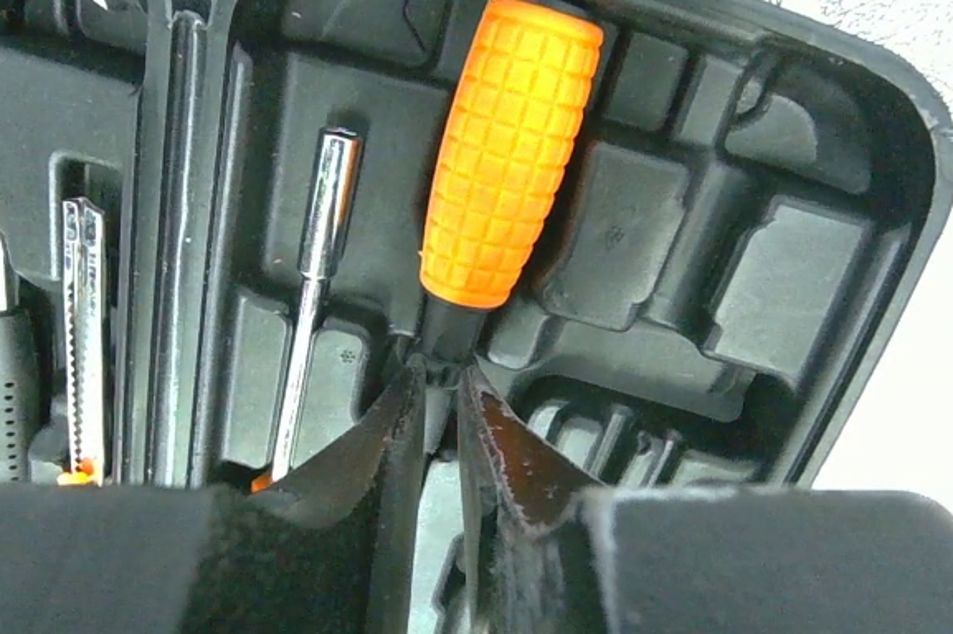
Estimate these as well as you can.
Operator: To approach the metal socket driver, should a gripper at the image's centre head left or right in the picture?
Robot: left
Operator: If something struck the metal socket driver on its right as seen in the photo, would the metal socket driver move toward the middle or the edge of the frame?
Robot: the edge
